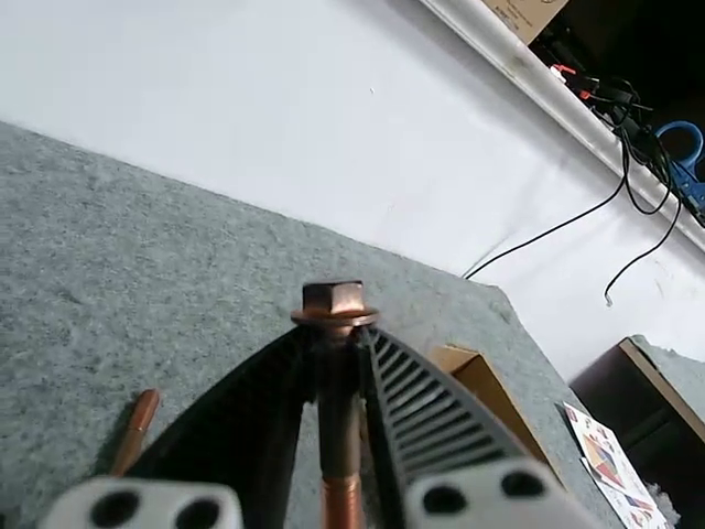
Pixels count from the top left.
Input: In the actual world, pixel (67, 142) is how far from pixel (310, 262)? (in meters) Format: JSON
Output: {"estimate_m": 0.233}
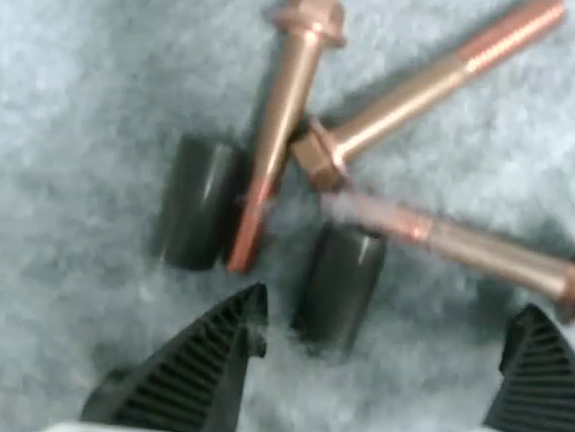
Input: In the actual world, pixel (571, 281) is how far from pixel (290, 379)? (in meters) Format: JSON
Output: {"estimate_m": 0.076}
